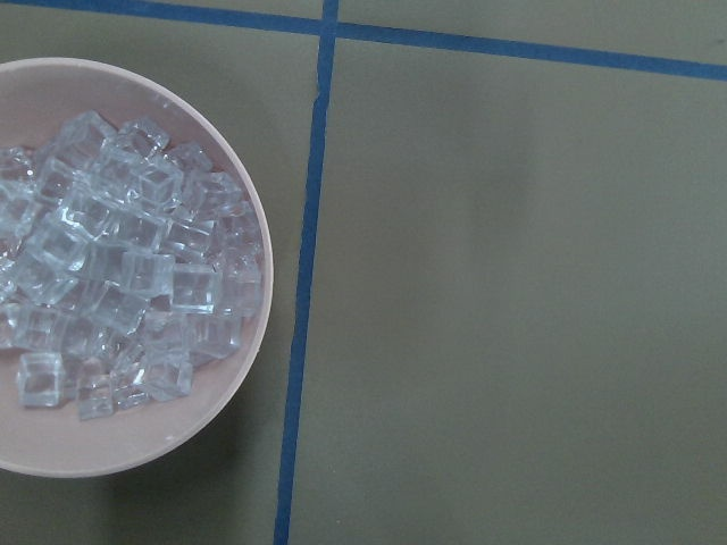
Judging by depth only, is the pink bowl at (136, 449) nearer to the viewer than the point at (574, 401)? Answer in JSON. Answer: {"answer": true}
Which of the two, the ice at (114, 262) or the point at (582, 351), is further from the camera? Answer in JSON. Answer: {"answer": "point at (582, 351)"}
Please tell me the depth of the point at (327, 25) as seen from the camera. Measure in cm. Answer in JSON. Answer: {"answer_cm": 34.5}
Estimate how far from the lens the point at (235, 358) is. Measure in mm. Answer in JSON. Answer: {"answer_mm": 294}
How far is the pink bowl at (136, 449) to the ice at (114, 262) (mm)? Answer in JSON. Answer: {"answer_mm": 101}
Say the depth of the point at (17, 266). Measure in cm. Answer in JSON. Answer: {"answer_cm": 29.2}
